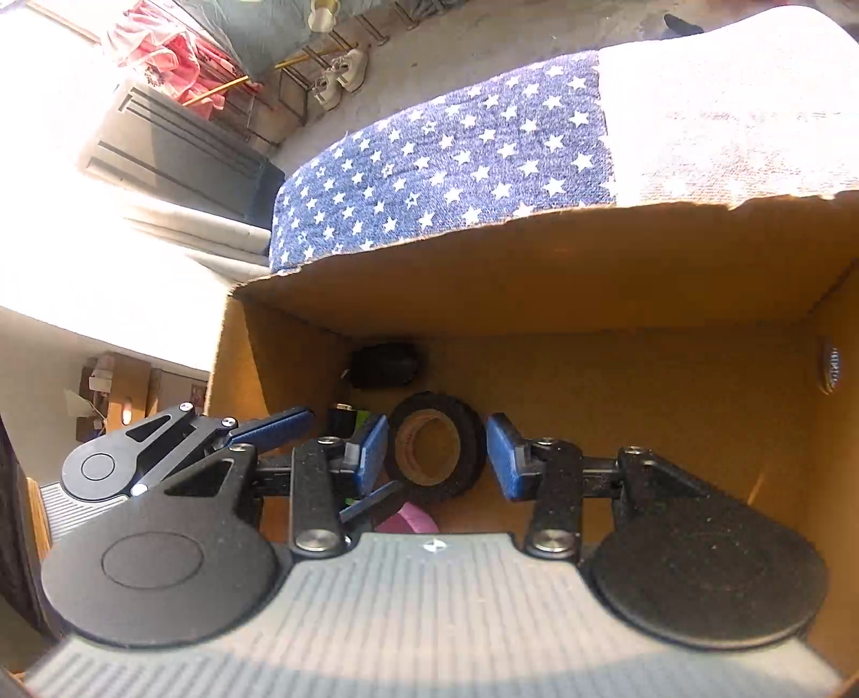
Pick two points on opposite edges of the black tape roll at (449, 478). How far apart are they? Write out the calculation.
Actual size ≈ 6.5 cm
Opposite edges: (432, 501), (441, 395)
Size in pixels = √((441 - 432)² + (501 - 395)²) = 106 px
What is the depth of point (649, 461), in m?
0.08
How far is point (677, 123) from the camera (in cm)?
20.8
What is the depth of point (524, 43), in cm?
101.6
